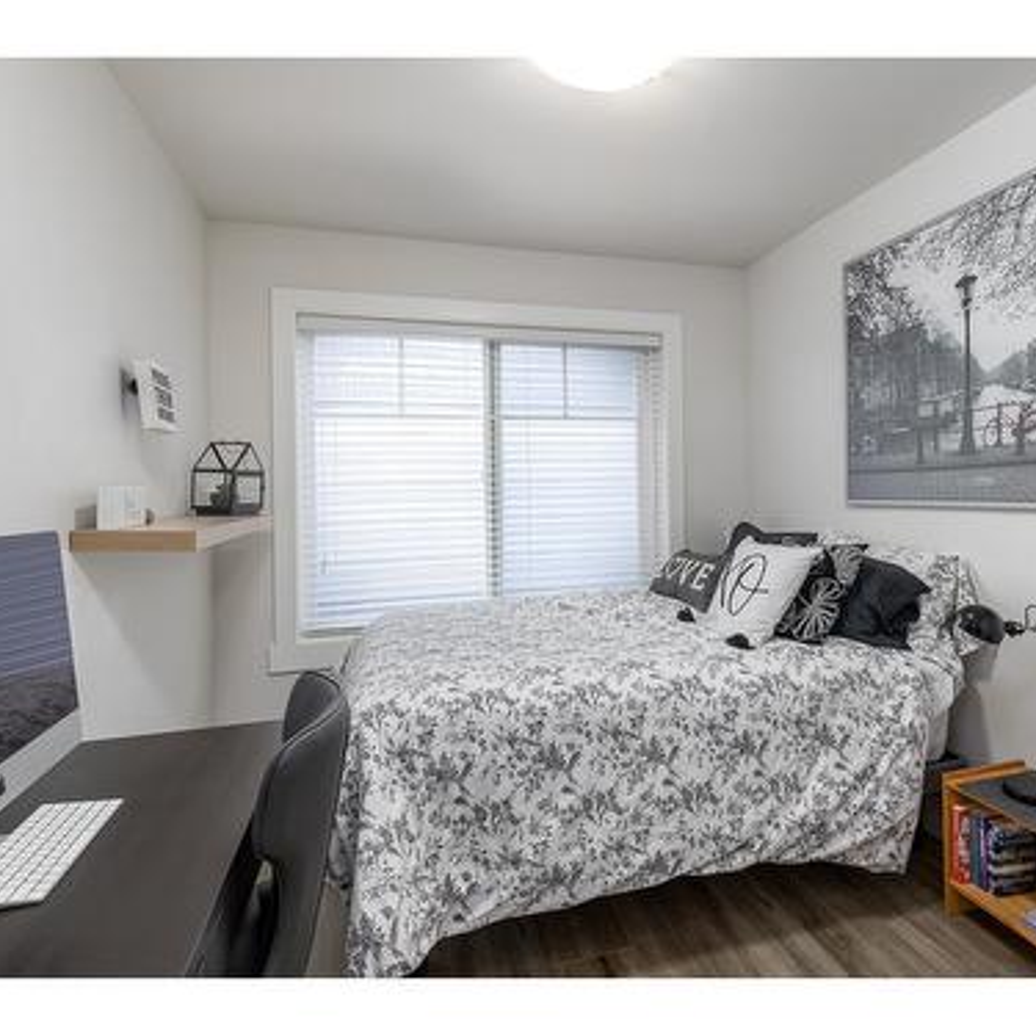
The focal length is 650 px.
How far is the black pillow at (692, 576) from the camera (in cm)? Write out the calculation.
Opposite edges: (660, 568), (715, 590)
Actual size ≈ 25.7 cm
Apparent size = √((715 - 660)² + (590 - 568)²) = 59 px
Depth = focal length × actual size / apparent size = 650 × 25.7 / 59 = 283.1 cm
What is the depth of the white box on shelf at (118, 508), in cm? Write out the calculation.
Opposite edges: (95, 508), (146, 508)
Actual size ≈ 13.6 cm
Apparent size = 146 - 95 = 51 px
Depth = focal length × actual size / apparent size = 650 × 13.6 / 51 = 173.3 cm
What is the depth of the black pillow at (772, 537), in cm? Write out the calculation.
Opposite edges: (728, 540), (818, 534)
Actual size ≈ 37.8 cm
Apparent size = √((818 - 728)² + (540 - 534)²) = 90 px
Depth = focal length × actual size / apparent size = 650 × 37.8 / 90 = 273.0 cm
